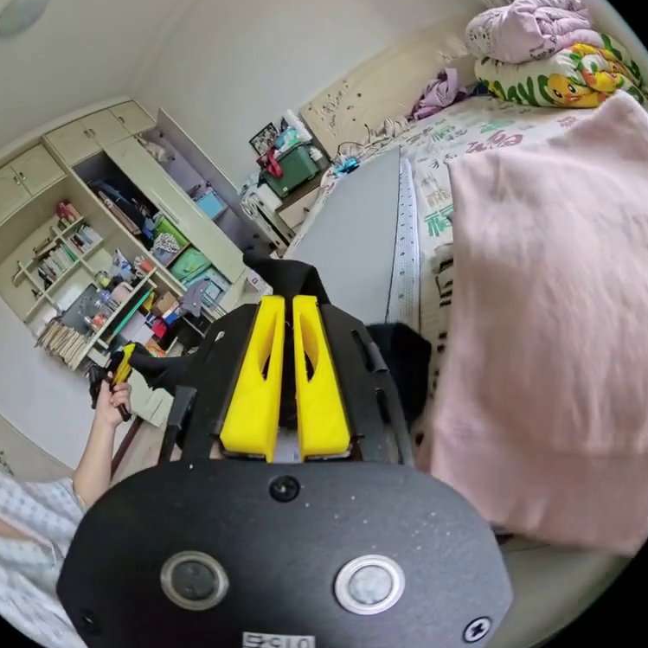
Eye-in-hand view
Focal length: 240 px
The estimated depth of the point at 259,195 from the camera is 215 cm.
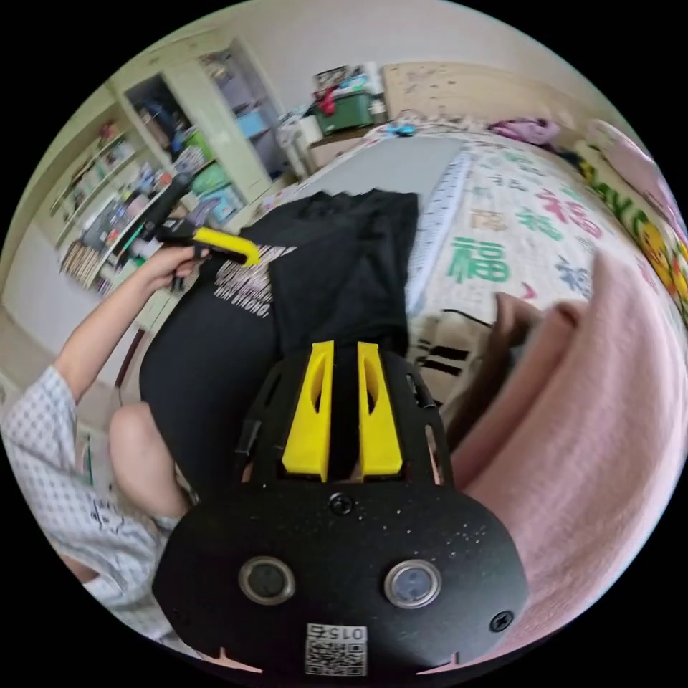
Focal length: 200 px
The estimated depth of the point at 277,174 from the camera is 216 cm.
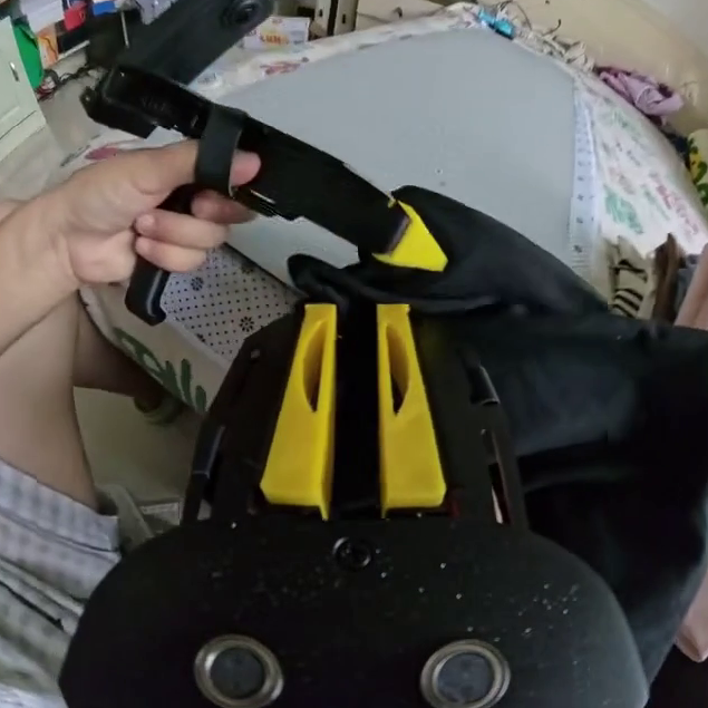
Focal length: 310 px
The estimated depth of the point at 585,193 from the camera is 36 cm.
